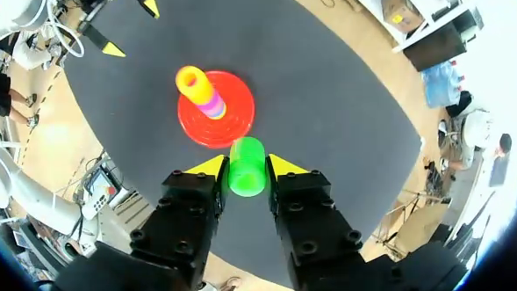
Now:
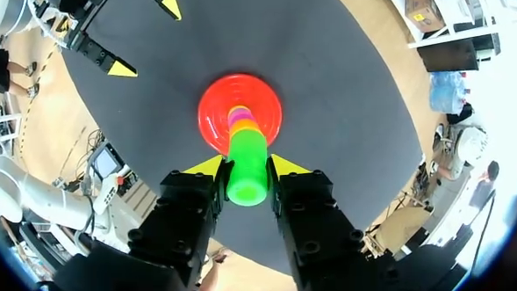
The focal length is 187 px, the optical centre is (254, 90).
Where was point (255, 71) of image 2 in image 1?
[230, 69]
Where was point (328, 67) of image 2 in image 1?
[297, 59]
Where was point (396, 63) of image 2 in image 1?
[384, 69]
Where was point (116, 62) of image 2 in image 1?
[109, 43]
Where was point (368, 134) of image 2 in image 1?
[352, 119]
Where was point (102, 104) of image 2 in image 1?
[98, 109]
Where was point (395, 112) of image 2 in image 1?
[378, 96]
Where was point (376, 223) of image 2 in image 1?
[394, 231]
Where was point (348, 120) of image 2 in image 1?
[326, 107]
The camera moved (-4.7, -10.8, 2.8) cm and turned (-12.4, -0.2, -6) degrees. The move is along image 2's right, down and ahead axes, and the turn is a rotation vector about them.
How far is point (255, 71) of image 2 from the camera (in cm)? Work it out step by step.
Same point in image 1: (230, 69)
Lens distortion: small
Without the rotation = (230, 69) rotated by (12.4, 0.2, 6) degrees = (234, 24)
Disparity in y = 24 - 71 = -47 px
Pixels from centre = 24 - 90 = -66 px
Depth = (focal length * move down - pixels from centre * move ahead) / disparity = (187 * (-10.8) - (-66) * 2.8) / (-47) = (-2019.6 - (-184.8)) / (-47) = -1834.8 / (-47) = 39.0 cm
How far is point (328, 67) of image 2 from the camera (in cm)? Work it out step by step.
Same point in image 1: (297, 59)
Lens distortion: too large to triangulate
Depth by eye ≈ 40.1 cm
